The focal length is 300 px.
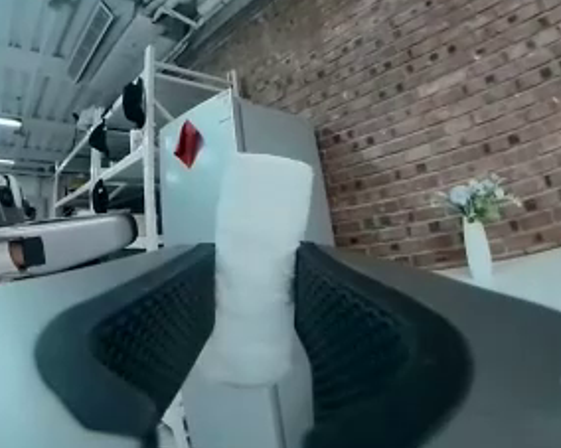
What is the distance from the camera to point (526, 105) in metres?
0.979

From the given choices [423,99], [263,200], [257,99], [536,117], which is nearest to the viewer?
[263,200]

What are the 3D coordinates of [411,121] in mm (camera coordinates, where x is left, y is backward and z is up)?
(-632, -1294, 446)

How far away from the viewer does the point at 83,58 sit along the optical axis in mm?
2456

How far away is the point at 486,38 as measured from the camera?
100.0 cm

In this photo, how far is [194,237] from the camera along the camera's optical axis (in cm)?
131.1

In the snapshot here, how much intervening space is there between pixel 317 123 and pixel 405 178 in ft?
1.941

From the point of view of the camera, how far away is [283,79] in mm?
1742

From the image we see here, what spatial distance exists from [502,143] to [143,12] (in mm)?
2839

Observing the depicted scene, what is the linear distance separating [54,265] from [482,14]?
163.5 centimetres

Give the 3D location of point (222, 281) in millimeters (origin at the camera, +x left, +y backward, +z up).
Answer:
(21, -116, -22)

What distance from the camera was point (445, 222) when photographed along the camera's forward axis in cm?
127.2

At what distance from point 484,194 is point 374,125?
0.658 metres

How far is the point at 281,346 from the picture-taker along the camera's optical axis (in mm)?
125

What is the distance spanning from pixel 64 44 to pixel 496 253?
12.818 ft

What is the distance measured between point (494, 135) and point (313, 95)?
0.984 m

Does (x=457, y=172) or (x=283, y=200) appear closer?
(x=283, y=200)

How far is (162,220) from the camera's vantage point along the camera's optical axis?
4.805 ft

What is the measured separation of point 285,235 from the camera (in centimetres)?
11.1

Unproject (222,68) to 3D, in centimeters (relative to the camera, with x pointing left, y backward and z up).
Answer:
(47.8, -213.9, 123.7)

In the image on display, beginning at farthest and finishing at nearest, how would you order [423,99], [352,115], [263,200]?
[352,115] → [423,99] → [263,200]

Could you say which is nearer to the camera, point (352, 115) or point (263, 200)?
point (263, 200)

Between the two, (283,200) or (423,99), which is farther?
(423,99)
